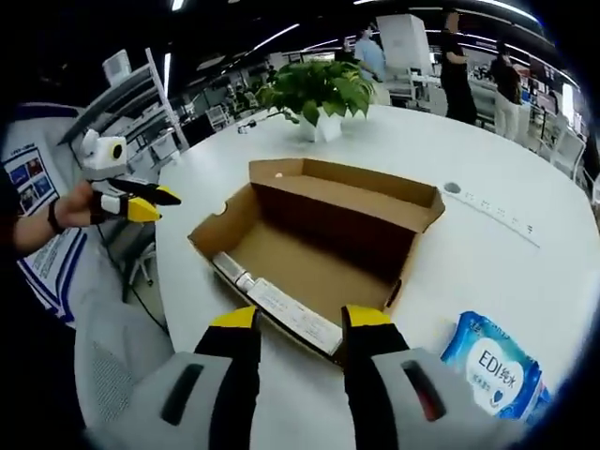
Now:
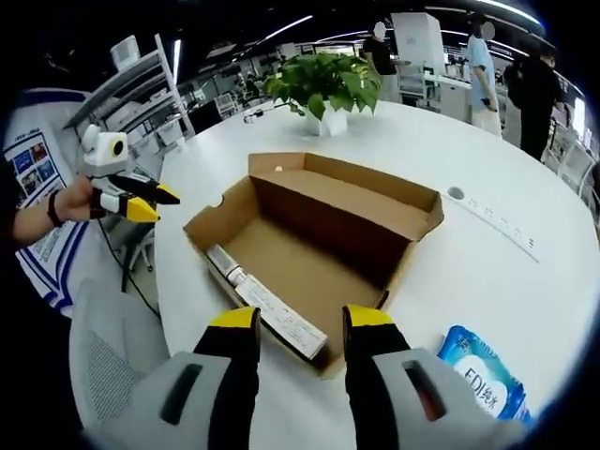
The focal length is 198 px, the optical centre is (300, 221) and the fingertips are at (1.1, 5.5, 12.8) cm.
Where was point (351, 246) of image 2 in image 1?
[357, 243]
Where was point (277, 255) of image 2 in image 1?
[283, 257]
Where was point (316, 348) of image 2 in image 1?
[335, 344]
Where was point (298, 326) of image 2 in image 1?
[315, 324]
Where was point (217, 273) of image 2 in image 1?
[225, 279]
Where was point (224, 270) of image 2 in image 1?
[232, 277]
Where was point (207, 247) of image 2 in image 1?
[213, 254]
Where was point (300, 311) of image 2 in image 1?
[316, 309]
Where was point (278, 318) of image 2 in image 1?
[294, 317]
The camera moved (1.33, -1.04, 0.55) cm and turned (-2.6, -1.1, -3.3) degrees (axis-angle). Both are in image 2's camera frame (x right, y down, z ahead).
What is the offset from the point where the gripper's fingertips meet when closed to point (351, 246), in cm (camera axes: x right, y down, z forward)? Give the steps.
Same point in image 1: (357, 243)
Lens distortion: small
Without the rotation = (357, 243) rotated by (2.6, 1.1, 3.3) degrees = (360, 237)
Disparity in x = 360 - 351 = 9 px, too small to triangulate
Estimated depth ≈ 24.9 cm
Right of the camera = (x - centre x) · depth / focal length = (351 - 300) · 24.9 / 198 = 6.4 cm
Down from the camera = (y - centre y) · depth / focal length = (246 - 221) · 24.9 / 198 = 3.1 cm
Offset = (right, down, depth) - fingertips = (6.4, 3.1, 24.9) - (1.1, 5.5, 12.8) = (5.3, -2.4, 12.1) cm
Is that point where the fingertips would close? no
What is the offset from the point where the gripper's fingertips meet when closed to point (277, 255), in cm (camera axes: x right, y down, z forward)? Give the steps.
Same point in image 1: (283, 257)
Lens distortion: small
Without the rotation = (283, 257) rotated by (2.6, 1.1, 3.3) degrees = (285, 247)
Disparity in x = 285 - 277 = 8 px, too small to triangulate
Estimated depth ≈ 30.7 cm
Right of the camera = (x - centre x) · depth / focal length = (277 - 300) · 30.7 / 198 = -3.6 cm
Down from the camera = (y - centre y) · depth / focal length = (255 - 221) · 30.7 / 198 = 5.3 cm
Offset = (right, down, depth) - fingertips = (-3.6, 5.3, 30.7) - (1.1, 5.5, 12.8) = (-4.7, -0.2, 17.9) cm
Is that point where the fingertips would close? no
